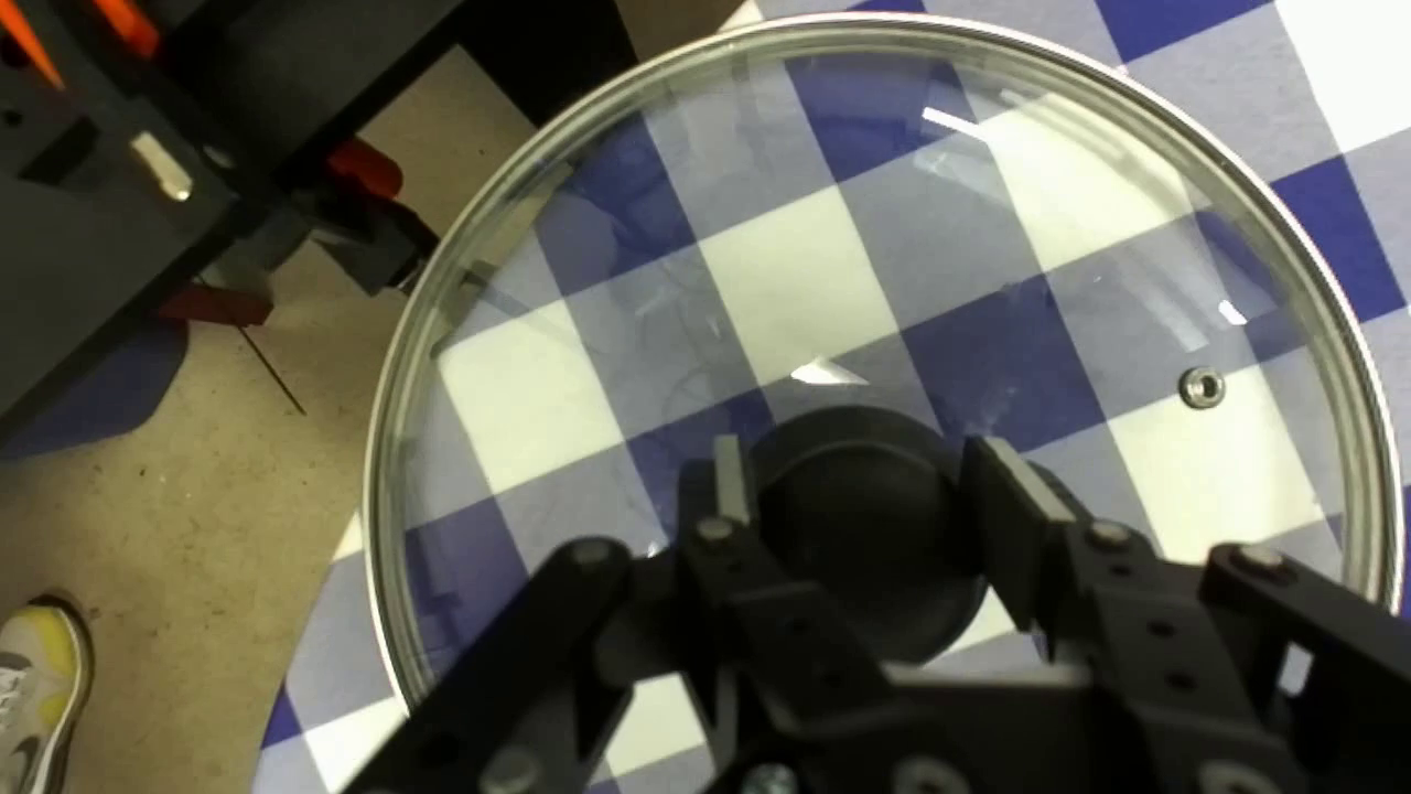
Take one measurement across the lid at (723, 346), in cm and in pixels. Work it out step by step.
True size ~ 24.7 cm
Edge pixels: (384, 380), (1335, 287)
Apparent size = sqrt((1335 - 384)**2 + (380 - 287)**2) = 956 px
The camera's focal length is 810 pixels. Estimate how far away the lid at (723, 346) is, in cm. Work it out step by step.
Depth = focal length * true size / apparent size = 810 * 24.7 / 956 = 20.9 cm
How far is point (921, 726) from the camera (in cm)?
7.9
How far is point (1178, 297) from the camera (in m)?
0.212
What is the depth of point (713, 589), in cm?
11.1
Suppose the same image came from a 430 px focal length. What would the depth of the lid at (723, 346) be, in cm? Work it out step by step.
Depth = focal length * true size / apparent size = 430 * 24.7 / 956 = 11.1 cm
